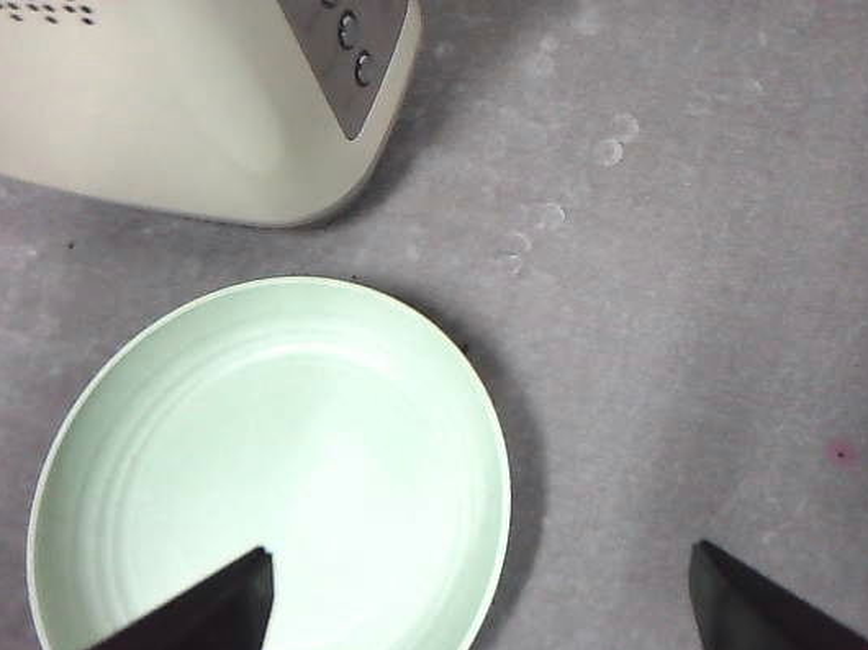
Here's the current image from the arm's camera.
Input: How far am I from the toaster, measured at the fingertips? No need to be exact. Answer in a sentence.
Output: Distance is 22 cm.
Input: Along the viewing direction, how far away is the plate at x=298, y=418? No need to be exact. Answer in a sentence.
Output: It's 33 cm away.
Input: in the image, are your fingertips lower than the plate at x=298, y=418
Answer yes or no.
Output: Yes.
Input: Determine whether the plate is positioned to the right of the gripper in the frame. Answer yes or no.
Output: No
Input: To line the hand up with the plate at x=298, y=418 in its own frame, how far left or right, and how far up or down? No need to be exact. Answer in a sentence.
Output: Shift 8 cm to the left and 6 cm down.
